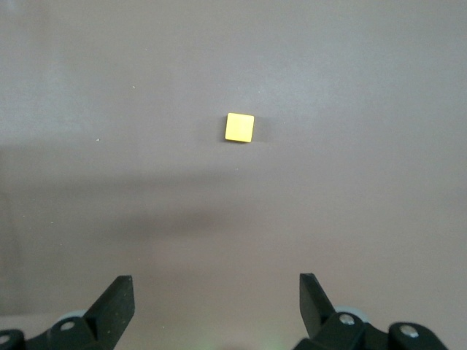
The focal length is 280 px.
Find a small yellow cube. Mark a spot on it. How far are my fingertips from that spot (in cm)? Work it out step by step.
Where the fingertips would meet: at (216, 278), depth ≈ 16.4 cm
Small yellow cube: at (238, 130), depth ≈ 55.3 cm
Ahead = object depth − fingertip depth = 55.3 − 16.4 = 38.9 cm
Right of the fingertips ≈ 1.8 cm
Down from the fingertips ≈ -14.8 cm
Distance = √(ahead² + right² + down²) = √(38.9² + 1.8² + (-14.8)²) = 41.7 cm
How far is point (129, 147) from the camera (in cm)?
60.0
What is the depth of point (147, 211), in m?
0.62
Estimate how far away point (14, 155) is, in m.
0.61
